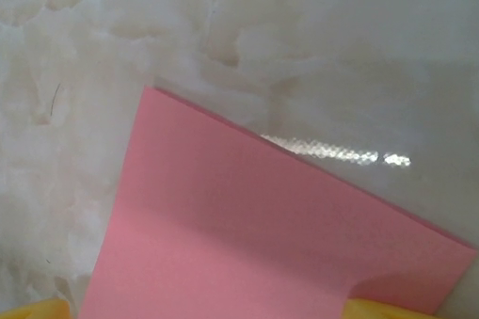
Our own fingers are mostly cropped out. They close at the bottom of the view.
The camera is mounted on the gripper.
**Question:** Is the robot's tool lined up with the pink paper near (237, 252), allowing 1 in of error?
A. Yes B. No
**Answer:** A.

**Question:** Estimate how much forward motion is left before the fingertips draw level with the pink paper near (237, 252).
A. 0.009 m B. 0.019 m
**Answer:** B.

